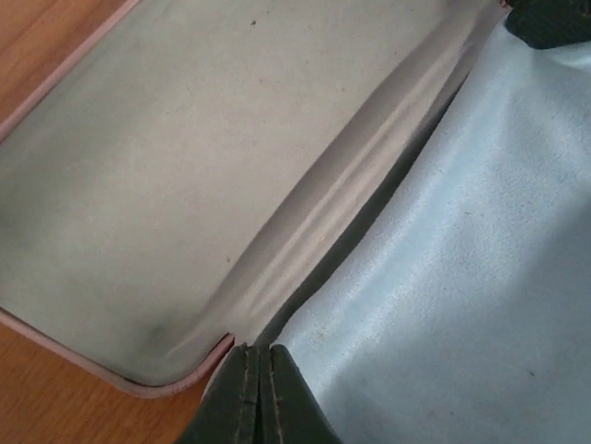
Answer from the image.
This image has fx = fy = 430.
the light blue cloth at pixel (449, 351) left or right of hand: Right.
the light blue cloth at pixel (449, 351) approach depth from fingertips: 1.5 cm.
